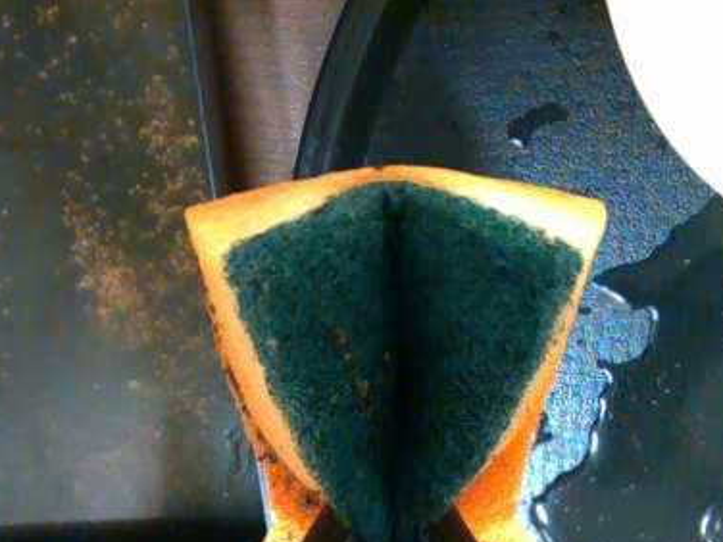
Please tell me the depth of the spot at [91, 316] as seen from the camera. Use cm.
Roughly 19.2 cm.
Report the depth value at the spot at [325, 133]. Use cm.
Estimated at 16.4 cm.
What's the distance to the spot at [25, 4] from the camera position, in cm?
That's 17.3 cm.
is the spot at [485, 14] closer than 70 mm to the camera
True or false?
false
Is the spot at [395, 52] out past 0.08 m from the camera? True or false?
true
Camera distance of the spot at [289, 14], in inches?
6.7 in or so.
